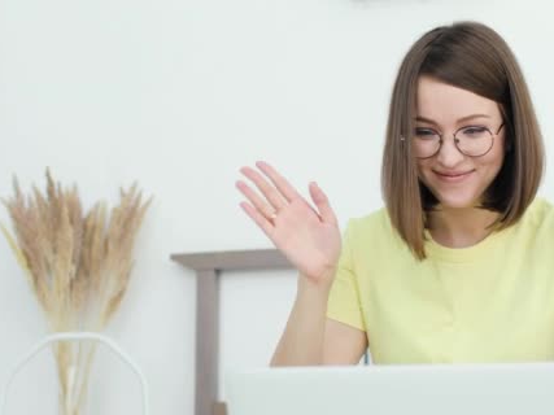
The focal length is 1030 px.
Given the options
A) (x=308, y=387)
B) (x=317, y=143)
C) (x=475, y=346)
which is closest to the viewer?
(x=308, y=387)

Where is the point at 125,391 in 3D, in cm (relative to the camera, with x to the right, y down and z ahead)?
(-36, 43, 245)

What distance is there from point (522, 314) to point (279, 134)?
1.03 meters

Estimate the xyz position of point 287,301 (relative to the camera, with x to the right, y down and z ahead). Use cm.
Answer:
(2, 21, 232)

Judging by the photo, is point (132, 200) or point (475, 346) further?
point (132, 200)

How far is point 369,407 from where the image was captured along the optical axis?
0.75 meters

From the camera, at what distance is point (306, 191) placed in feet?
7.58

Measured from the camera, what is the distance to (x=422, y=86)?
4.55ft

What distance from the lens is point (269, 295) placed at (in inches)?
92.0

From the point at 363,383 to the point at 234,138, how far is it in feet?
5.53

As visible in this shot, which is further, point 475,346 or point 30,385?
point 30,385

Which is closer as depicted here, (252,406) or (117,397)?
(252,406)

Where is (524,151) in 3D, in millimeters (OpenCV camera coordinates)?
(338, -77, 1399)

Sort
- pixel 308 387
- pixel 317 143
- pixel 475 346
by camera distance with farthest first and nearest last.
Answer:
pixel 317 143
pixel 475 346
pixel 308 387

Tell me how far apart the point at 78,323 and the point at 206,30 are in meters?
0.76

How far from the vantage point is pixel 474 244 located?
154 centimetres

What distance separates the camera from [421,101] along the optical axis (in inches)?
54.4

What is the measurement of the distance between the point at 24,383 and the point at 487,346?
1411 millimetres

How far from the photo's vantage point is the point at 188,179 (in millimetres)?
2433

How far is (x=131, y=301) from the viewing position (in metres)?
2.45

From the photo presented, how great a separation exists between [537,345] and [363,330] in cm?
28

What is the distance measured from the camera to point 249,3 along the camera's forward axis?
242 centimetres

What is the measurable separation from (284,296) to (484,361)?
921 mm
